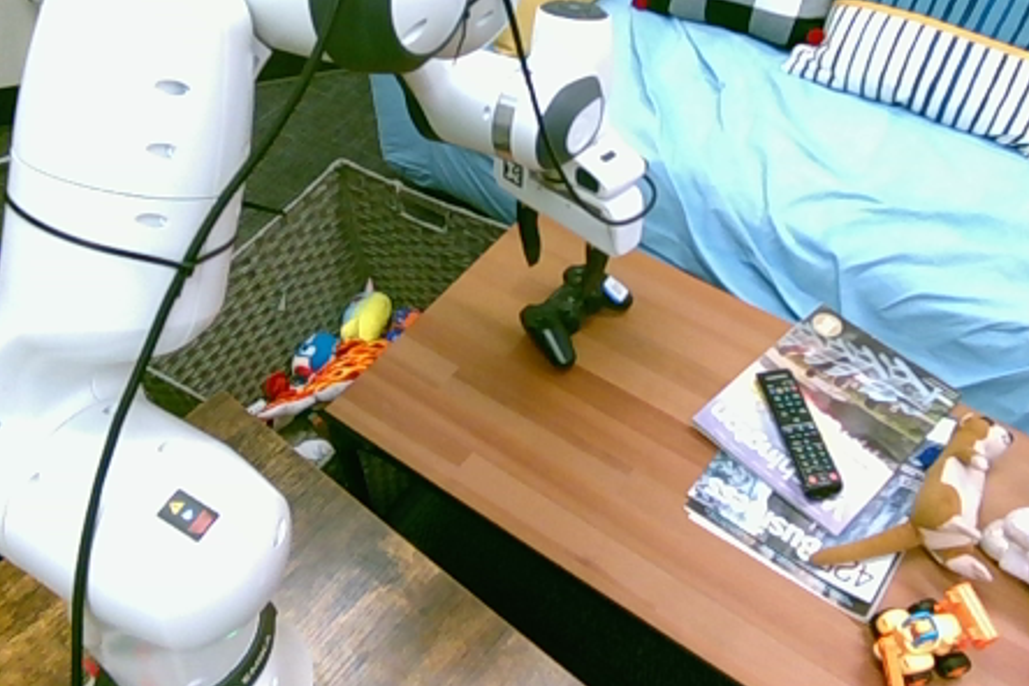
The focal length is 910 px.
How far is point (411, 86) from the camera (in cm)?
82.5
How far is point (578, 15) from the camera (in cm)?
85.6
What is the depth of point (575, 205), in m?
0.99
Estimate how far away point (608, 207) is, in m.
0.94
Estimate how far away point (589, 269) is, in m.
1.04
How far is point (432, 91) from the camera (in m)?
0.84
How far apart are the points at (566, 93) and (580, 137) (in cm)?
5.0
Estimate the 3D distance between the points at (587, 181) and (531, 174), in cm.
11.0
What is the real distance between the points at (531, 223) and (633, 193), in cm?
16.6
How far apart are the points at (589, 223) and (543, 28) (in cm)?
22.5
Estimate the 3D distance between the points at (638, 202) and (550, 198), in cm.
10.9
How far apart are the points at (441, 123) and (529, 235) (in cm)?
26.3
